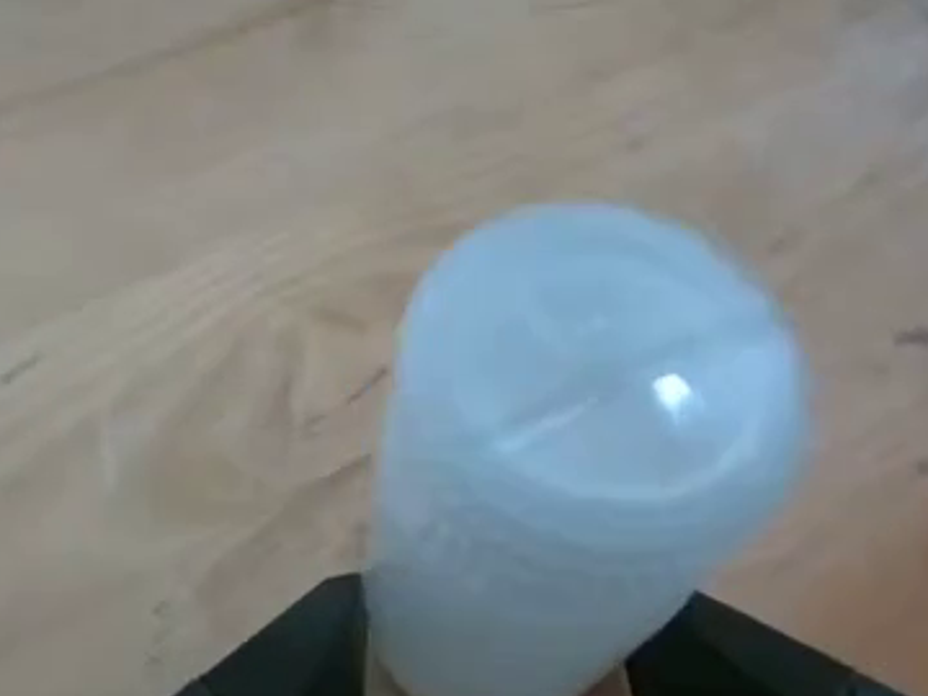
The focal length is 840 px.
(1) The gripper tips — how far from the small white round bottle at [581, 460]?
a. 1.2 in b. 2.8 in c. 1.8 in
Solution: c
